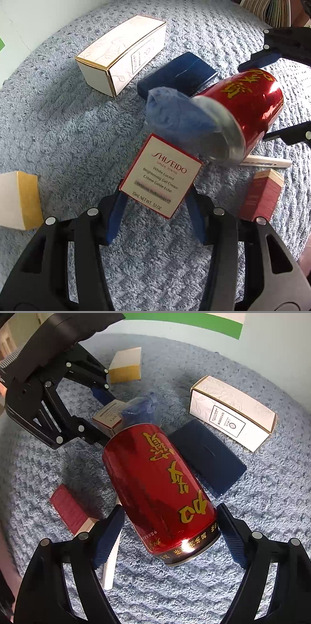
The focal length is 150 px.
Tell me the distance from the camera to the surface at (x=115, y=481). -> That's 112 millimeters.
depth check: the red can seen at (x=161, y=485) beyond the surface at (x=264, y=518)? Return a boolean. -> False
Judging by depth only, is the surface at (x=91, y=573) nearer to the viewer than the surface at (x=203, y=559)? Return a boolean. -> True
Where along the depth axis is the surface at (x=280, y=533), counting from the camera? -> 123 millimeters.
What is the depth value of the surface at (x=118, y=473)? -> Close to 109 millimeters.
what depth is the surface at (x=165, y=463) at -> Looks like 102 millimeters.
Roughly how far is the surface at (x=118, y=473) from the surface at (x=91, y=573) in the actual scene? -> It comes to 73 millimeters.
